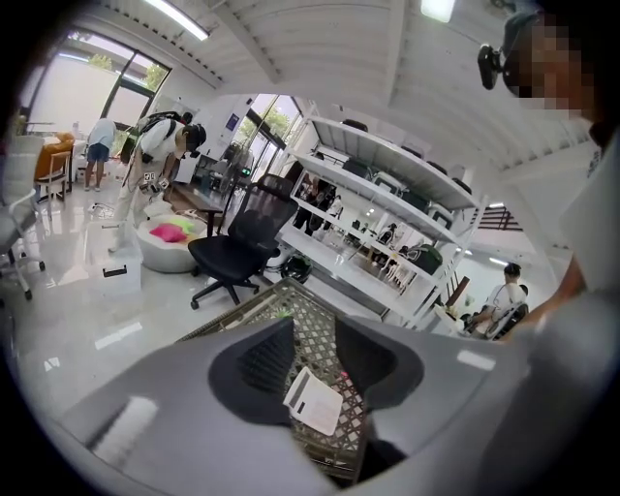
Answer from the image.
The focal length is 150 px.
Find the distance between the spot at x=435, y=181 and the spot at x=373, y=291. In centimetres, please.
122.4 cm
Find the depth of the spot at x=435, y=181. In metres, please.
1.067 m
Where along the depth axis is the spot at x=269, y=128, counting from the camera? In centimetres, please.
448.9 cm
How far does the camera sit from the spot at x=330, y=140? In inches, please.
60.7 in
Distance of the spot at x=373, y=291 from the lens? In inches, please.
51.7 in
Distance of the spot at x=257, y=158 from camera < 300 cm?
no
